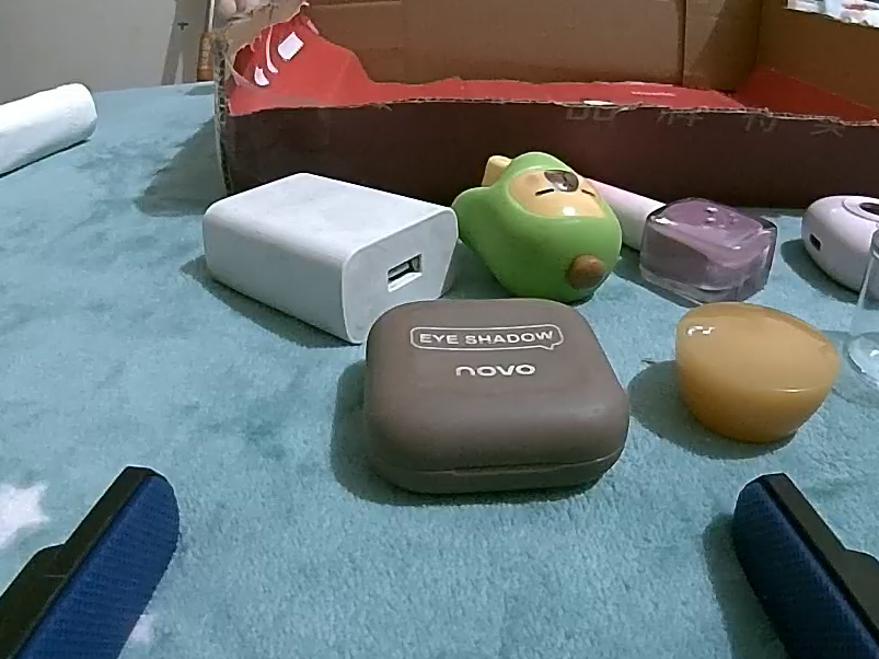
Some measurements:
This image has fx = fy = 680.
- If the white charger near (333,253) and the green toy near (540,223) were accidentally swapped, on which side of the green toy would the white charger then be, left or right?
- right
- A vertical partition drawn in the image halfway between the green toy and the white charger splits the picture in two. Which part holds the white charger: left or right?
- left
- If the image were cropped to keep only x >= width / 2, would the part of the cardboard box near (636,45) be cut out?
- no
